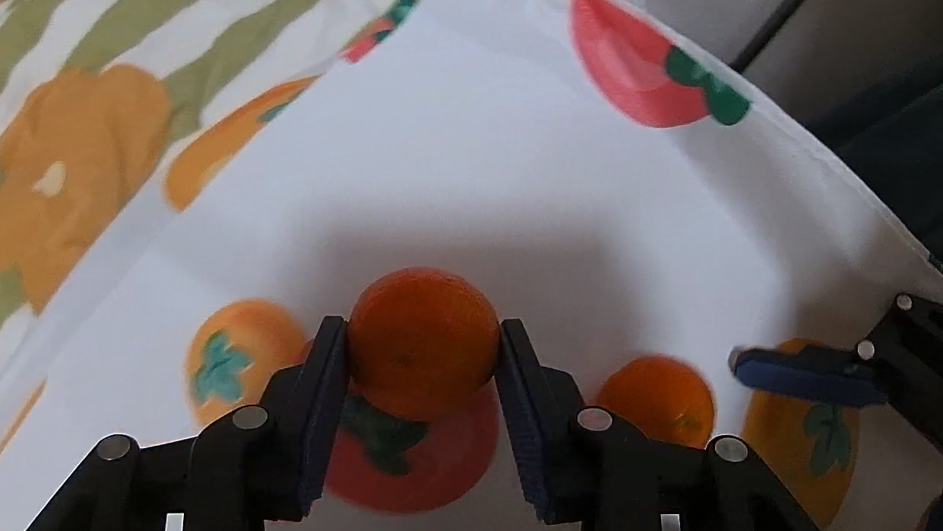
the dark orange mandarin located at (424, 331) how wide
3.6 cm
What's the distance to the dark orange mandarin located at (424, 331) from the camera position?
10.3 cm
